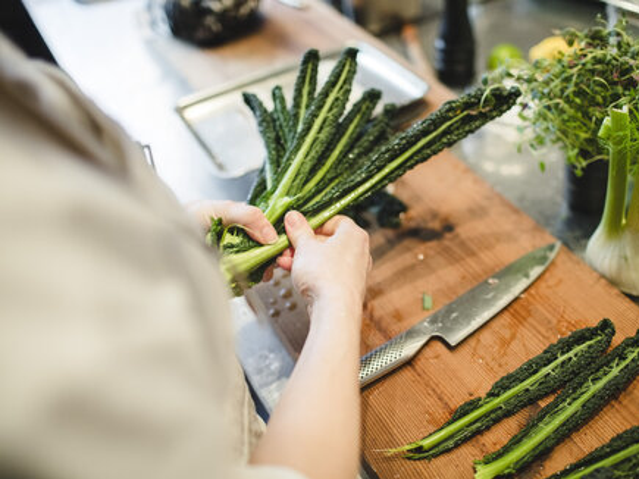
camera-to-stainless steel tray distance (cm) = 95.4
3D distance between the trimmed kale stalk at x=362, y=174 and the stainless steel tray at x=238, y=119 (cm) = 29.4
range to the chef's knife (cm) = 70.3
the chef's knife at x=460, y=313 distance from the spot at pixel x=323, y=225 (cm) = 16.2
